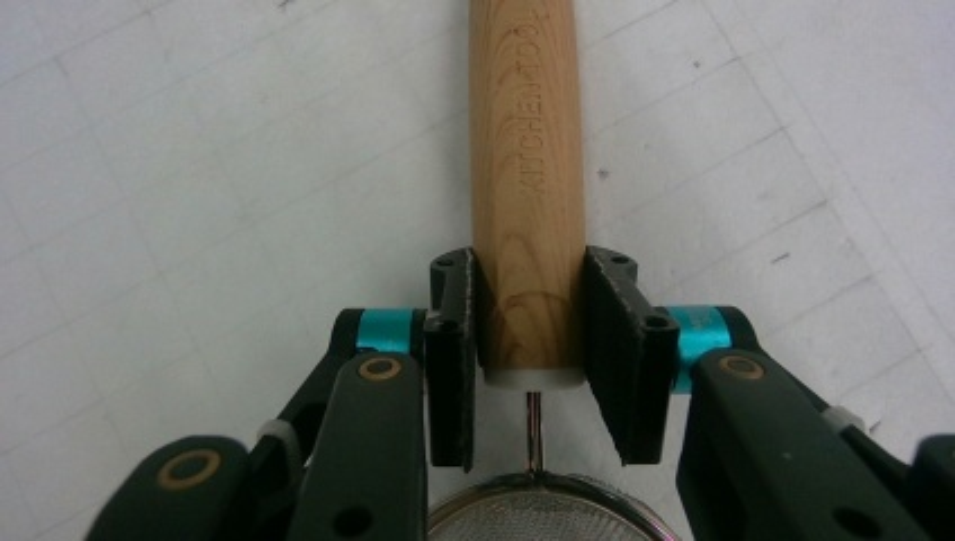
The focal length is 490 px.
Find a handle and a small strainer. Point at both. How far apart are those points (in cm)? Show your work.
Handle: pixel (525, 86), depth ≈ 8.6 cm
Small strainer: pixel (534, 503), depth ≈ 8.6 cm
Offset in the image plane ≈ 7.4 cm
Depth offset = 8.6 - 8.6 = 0.0 cm
Total distance = √(offset in the image plane² + depth offset²) = √(7.4² + 0.0²) = 7.4 cm
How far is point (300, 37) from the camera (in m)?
0.115
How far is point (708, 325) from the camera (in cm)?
7.1
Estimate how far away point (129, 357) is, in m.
0.109
